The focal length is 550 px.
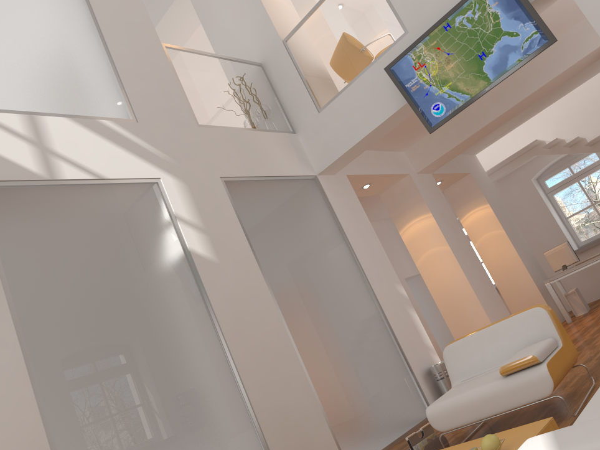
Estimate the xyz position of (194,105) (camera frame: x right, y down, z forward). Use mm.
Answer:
(-1109, -1256, 5785)

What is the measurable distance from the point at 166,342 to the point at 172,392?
0.38 m

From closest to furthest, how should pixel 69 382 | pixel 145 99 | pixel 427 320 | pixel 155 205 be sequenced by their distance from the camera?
pixel 69 382 → pixel 155 205 → pixel 145 99 → pixel 427 320

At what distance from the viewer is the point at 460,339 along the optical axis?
440 centimetres

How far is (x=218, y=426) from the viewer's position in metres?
4.11

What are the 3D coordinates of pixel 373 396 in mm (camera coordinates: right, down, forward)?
(720, 1677, 5403)

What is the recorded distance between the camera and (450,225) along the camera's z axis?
8399mm

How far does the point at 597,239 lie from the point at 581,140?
2164 mm

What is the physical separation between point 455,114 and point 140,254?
323 centimetres

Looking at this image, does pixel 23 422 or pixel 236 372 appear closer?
pixel 23 422

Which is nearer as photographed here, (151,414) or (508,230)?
(151,414)

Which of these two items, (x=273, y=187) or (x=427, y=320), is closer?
(x=273, y=187)

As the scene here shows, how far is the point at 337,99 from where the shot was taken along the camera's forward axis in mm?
6367

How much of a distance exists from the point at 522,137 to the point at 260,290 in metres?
8.25

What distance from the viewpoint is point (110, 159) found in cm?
466

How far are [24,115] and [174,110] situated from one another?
153 centimetres

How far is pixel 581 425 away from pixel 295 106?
567 cm

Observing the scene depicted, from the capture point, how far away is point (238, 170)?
5703 millimetres

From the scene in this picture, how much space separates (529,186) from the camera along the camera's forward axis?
443 inches

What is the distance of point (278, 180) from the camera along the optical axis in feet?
20.1

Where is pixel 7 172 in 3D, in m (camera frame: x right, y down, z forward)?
(-2.12, -0.38, 3.97)

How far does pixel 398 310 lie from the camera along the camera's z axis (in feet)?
20.9

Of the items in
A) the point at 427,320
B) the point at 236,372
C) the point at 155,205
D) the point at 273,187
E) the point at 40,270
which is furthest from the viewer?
the point at 427,320
